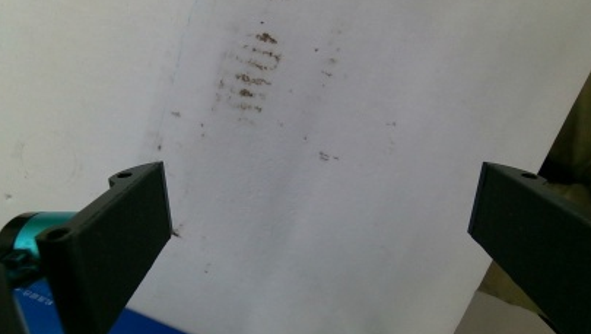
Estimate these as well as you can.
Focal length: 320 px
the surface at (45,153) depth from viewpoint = 27 centimetres
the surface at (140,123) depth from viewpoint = 26 centimetres
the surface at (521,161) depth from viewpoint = 25 centimetres
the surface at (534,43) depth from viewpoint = 24 centimetres
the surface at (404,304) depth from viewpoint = 28 centimetres
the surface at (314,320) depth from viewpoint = 28 centimetres
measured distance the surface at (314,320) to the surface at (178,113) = 22 centimetres
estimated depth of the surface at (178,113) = 26 centimetres
